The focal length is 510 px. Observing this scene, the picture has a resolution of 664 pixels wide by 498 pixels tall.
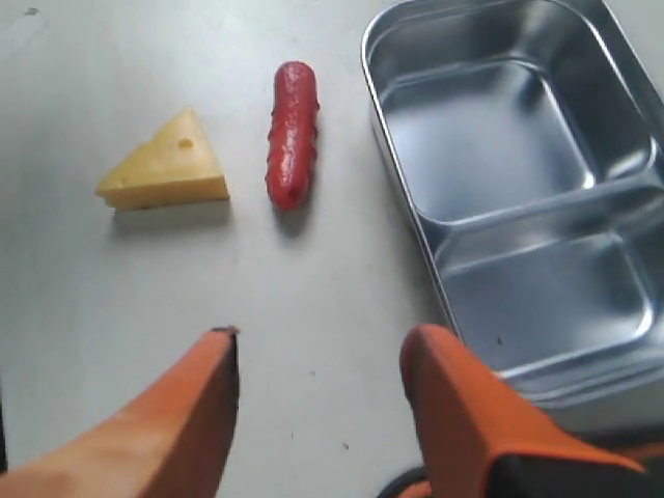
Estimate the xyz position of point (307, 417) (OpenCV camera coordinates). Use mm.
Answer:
(-12, 102, 276)

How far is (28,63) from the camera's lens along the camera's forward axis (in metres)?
0.344

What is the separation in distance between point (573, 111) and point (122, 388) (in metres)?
0.321

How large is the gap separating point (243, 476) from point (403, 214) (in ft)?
0.564

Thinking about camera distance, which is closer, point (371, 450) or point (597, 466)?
point (597, 466)

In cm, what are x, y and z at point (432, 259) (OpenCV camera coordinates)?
(4.8, 1.5, 24.0)

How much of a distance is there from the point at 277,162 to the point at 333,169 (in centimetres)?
4.4

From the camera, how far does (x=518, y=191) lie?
32.5 cm

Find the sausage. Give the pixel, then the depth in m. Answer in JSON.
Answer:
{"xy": [292, 134], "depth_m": 0.303}

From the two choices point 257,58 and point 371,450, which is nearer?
point 371,450

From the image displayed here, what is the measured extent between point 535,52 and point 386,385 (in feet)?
0.782

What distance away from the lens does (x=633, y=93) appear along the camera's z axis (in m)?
0.292

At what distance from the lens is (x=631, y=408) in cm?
28.5

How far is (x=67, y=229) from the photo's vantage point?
30.6 cm

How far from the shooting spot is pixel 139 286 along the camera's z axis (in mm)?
297

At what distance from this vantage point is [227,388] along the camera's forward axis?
0.104 meters

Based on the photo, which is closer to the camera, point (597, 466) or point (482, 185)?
point (597, 466)

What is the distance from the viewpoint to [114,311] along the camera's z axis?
0.291 metres
